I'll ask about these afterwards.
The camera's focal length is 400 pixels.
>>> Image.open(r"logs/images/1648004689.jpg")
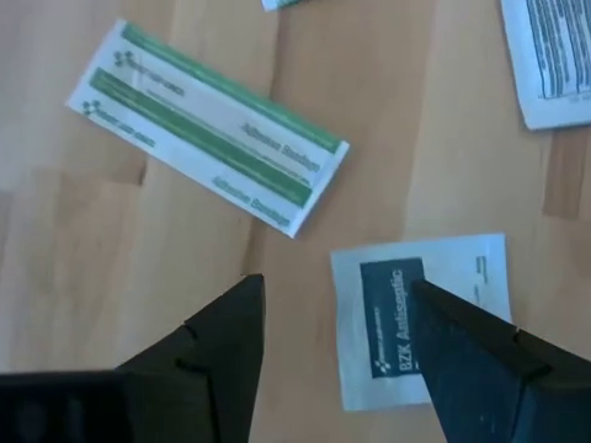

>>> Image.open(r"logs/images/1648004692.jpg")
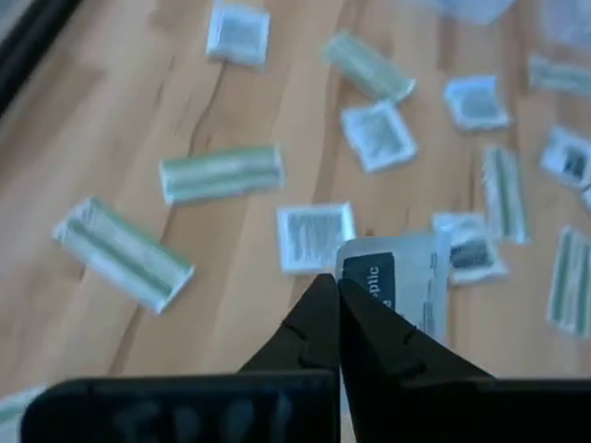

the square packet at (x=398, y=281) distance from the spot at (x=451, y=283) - 192 mm
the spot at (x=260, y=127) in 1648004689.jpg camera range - 131 mm
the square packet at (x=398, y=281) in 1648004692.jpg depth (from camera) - 122 mm
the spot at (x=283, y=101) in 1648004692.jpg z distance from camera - 334 mm
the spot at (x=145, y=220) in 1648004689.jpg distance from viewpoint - 133 mm
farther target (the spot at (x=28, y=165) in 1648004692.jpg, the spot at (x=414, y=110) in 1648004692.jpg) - the spot at (x=414, y=110) in 1648004692.jpg
